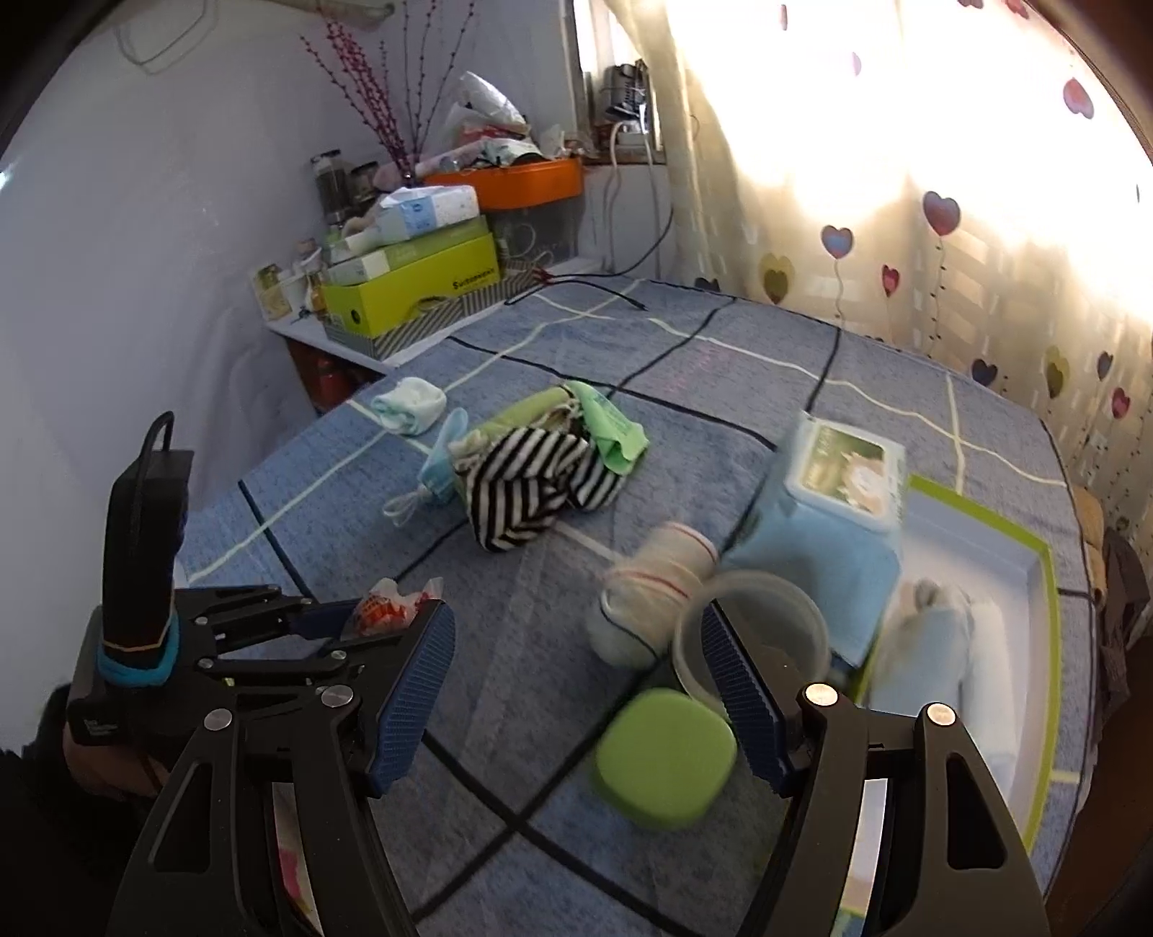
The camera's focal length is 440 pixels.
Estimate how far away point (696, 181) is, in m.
0.494
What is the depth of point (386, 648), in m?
0.179
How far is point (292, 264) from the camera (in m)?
0.870
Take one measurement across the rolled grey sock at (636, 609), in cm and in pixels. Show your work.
True size ~ 8.4 cm
Opposite edges: (605, 662), (688, 526)
Size in the image = sqrt((688 - 605)**2 + (662 - 526)**2) = 159 px
